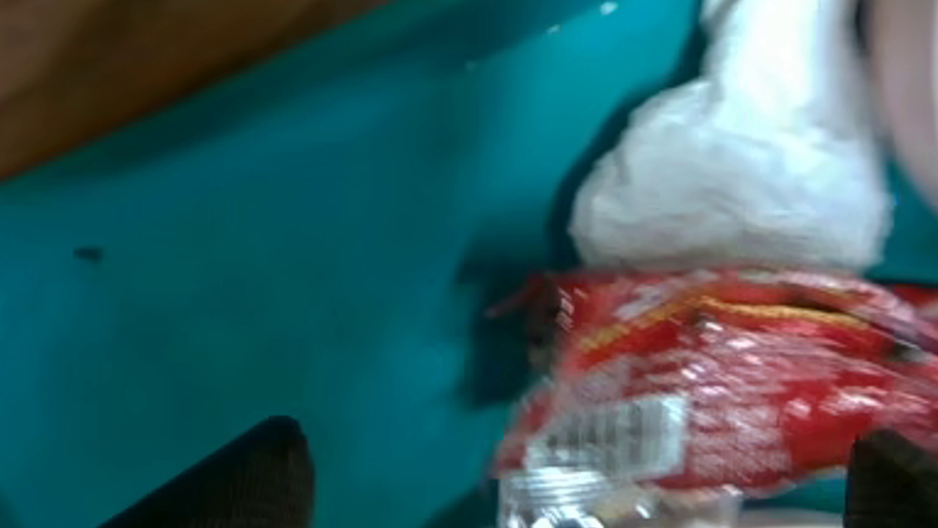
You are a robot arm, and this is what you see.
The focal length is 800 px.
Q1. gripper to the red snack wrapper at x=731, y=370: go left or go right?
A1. right

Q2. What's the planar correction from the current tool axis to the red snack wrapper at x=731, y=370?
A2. right by 1.1 inches / down by 0.9 inches

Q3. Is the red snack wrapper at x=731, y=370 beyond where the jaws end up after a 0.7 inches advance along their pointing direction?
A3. yep

